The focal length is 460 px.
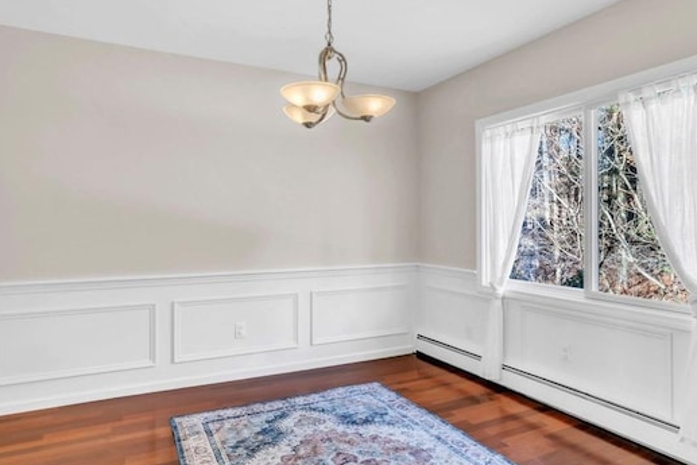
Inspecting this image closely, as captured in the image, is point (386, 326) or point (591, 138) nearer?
point (591, 138)

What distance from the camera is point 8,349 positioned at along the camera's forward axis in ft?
10.2

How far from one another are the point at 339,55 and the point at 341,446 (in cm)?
218

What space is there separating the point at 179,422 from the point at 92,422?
593 millimetres

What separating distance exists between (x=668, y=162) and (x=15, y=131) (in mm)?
4131

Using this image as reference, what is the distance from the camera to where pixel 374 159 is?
449cm

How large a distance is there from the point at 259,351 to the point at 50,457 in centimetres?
169

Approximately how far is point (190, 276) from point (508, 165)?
269 centimetres

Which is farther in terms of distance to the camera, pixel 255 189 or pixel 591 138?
pixel 255 189

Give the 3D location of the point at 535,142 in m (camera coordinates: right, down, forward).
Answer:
(1.40, -0.67, 3.44)

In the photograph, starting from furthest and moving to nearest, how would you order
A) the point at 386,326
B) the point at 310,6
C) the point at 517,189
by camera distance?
the point at 386,326 > the point at 517,189 > the point at 310,6

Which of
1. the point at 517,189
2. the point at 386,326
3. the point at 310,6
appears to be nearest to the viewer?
the point at 310,6

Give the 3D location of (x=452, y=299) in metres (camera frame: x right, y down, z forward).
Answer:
(0.97, 0.63, 4.29)

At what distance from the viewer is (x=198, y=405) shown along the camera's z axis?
10.8 ft

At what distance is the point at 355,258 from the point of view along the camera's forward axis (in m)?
4.40

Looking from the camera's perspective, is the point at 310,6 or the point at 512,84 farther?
the point at 512,84

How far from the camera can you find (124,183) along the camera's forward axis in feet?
11.3

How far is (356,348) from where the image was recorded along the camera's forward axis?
14.4 feet

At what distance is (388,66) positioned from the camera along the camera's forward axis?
3.96 metres

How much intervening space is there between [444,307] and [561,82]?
2193 mm

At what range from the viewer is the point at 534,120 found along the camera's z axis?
11.3ft

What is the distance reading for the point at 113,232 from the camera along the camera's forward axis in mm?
3415

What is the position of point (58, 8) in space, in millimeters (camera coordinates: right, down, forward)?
(-1840, -1420, 2867)
